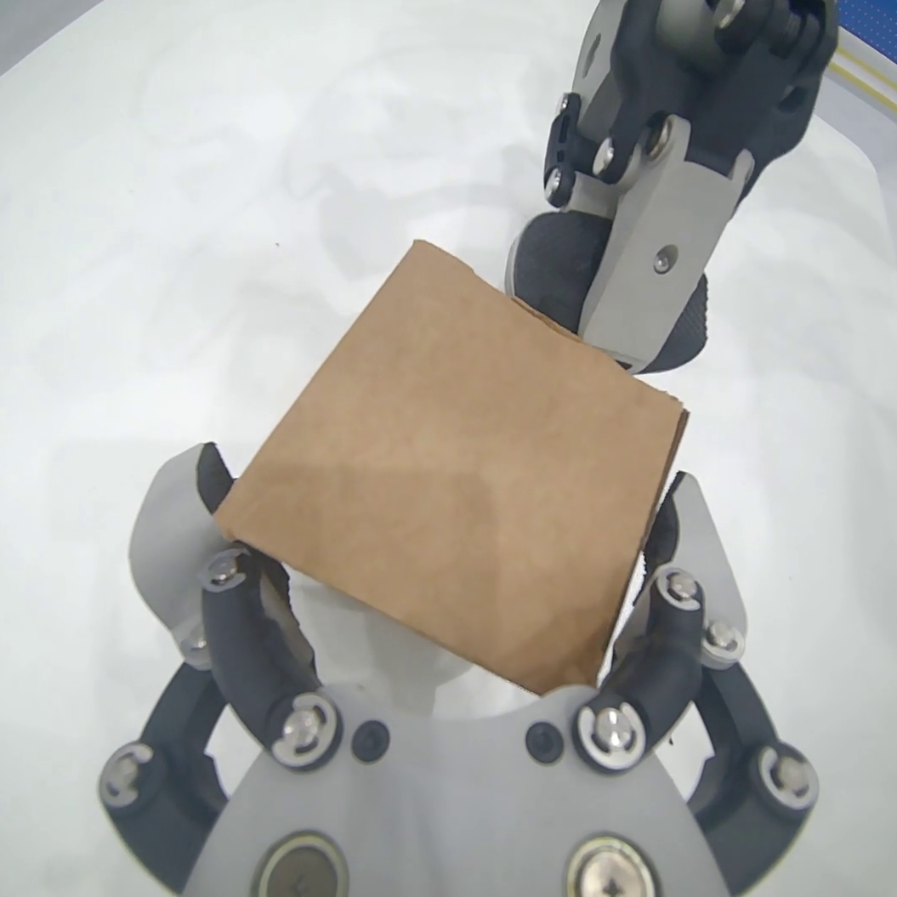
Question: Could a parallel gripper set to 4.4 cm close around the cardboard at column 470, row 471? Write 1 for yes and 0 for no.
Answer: 0

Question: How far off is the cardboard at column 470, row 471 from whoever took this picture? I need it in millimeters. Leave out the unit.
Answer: 91

